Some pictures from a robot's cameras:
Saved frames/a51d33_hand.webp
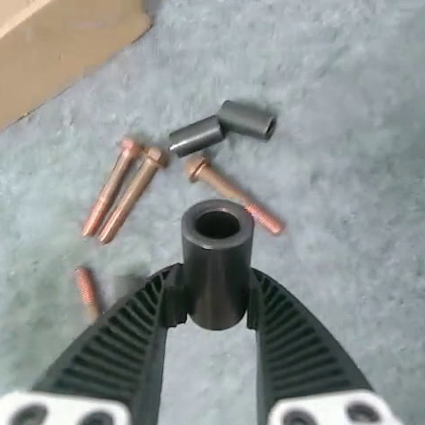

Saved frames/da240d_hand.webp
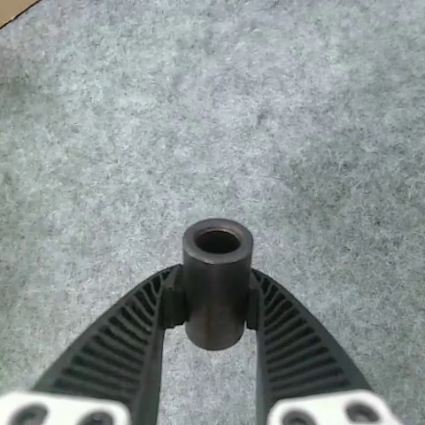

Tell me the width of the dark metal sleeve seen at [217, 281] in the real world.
around 0.8 in

